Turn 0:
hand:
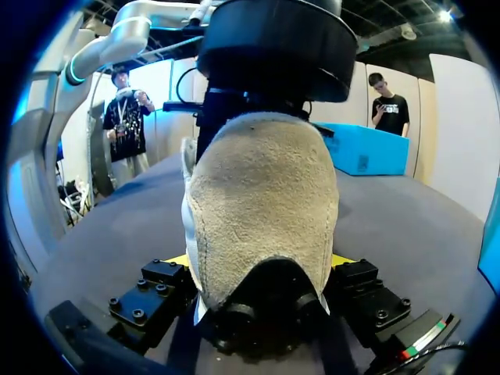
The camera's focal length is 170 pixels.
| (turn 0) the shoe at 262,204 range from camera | 2.3 inches. |
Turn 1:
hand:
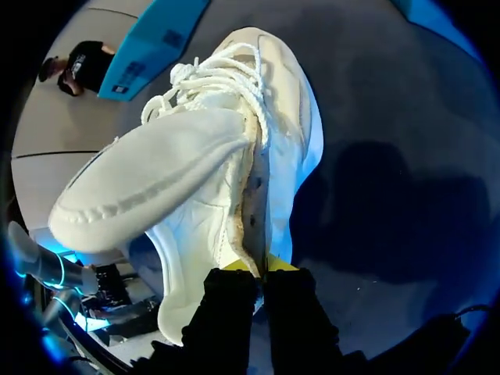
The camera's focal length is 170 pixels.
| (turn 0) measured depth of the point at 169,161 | 23.7 inches. |
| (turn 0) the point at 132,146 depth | 42.8 inches. |
